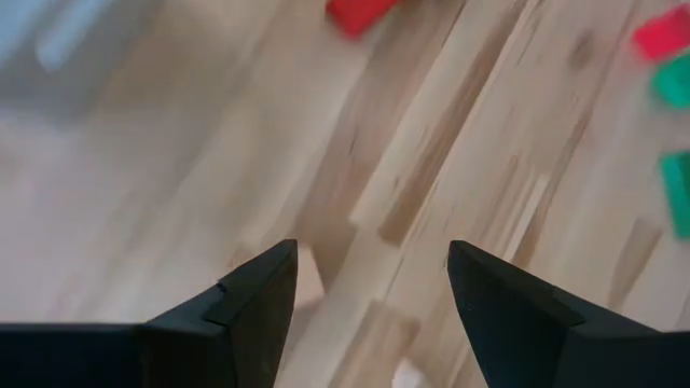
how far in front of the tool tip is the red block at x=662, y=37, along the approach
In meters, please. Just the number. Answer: 0.225
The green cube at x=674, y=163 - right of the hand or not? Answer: Yes.
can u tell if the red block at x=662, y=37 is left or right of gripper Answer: right
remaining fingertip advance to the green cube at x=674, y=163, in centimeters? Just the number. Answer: 20.0
